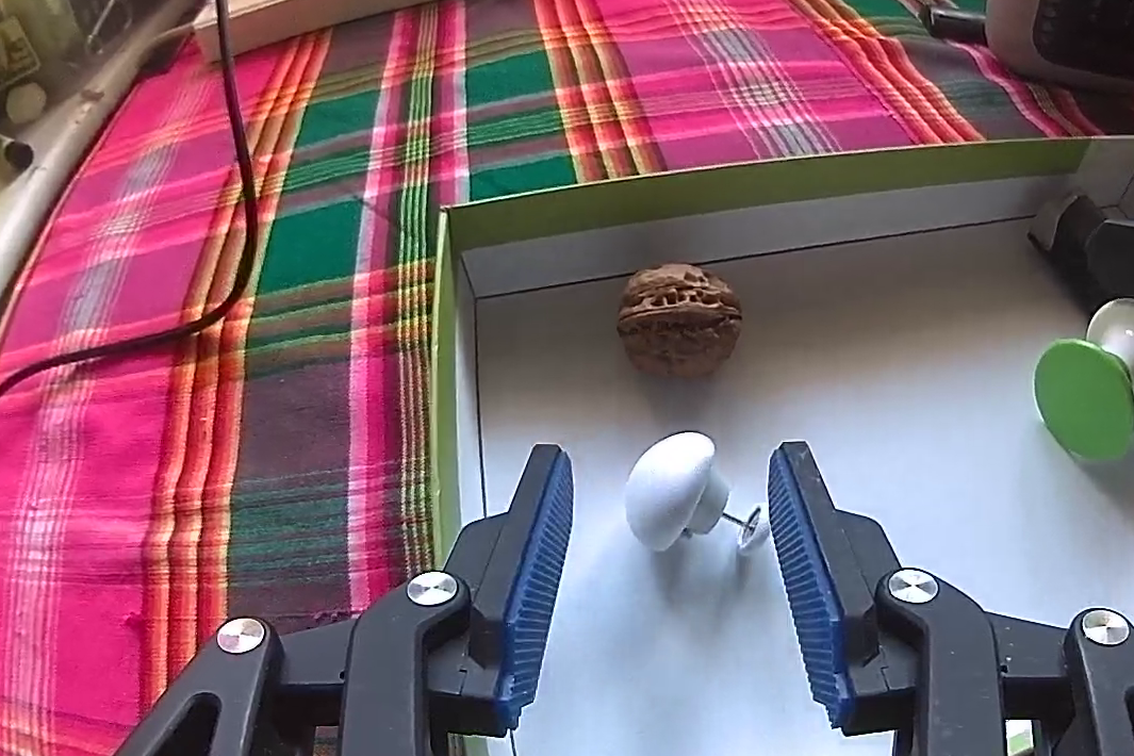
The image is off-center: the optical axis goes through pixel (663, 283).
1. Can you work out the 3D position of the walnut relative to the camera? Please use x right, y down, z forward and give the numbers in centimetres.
(0.3, 0.5, 14.9)
